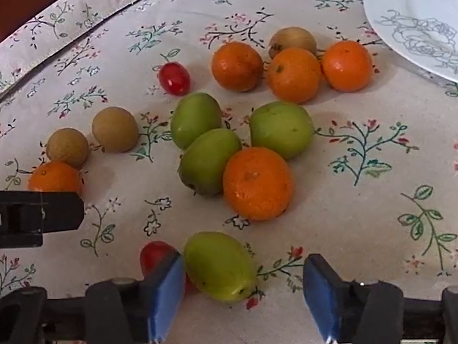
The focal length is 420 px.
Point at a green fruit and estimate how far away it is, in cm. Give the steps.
Location: (217, 261)
Edges: (219, 232), (219, 300)
Span in pixels = 300 − 232 = 68 px
Actual span ≈ 3.0 cm
Distance = focal length × actual span / span in pixels = 420 × 3.0 / 68 = 18.5 cm
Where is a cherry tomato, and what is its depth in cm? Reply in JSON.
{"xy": [173, 74], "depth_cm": 27.6}
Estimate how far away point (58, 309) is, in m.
0.083
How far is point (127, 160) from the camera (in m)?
0.258
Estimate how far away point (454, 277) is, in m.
0.165
